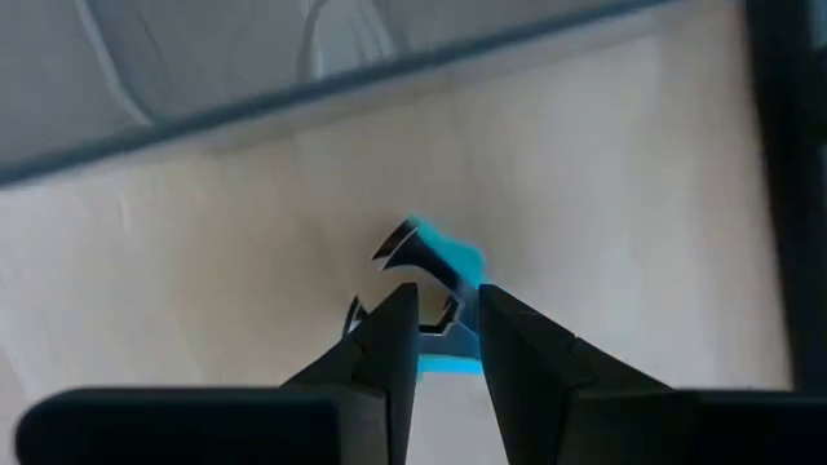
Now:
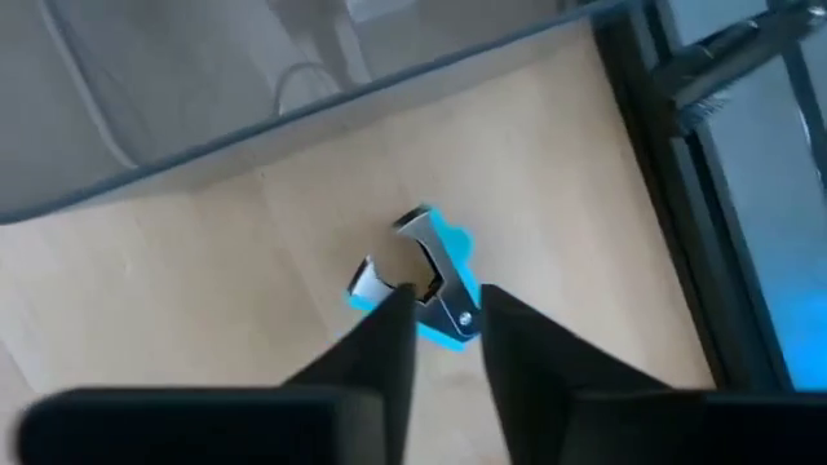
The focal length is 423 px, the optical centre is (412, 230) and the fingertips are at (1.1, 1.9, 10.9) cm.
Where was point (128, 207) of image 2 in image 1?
[144, 167]
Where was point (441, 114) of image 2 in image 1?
[522, 88]
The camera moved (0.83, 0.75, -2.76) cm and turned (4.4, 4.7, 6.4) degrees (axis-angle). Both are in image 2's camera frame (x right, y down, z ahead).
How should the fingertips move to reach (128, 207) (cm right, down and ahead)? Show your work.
Same point in image 1: (144, 167)
Lens distortion: small
With the camera's turn undone = (144, 167) rotated by (-4.4, -4.7, -6.4) degrees = (91, 231)
Disparity in x = 91 - 128 = -37 px
Pixels from centre = 91 - 412 = -321 px
Depth = (focal length · move right - pixels from centre · move ahead) / disparity = (423 · 0.83 - (-321) · (-2.76)) / (-37) = (351.09 - 885.96) / (-37) = -534.87 / (-37) = 14.5 cm
Right of the camera ≈ -9.9 cm
Down from the camera ≈ -0.8 cm
Offset = (right, down, depth) - fingertips = (-9.9, -0.8, 14.5) - (1.1, 1.9, 10.9) = (-11.0, -2.7, 3.6) cm
Would the fingertips close on that exact spot? no
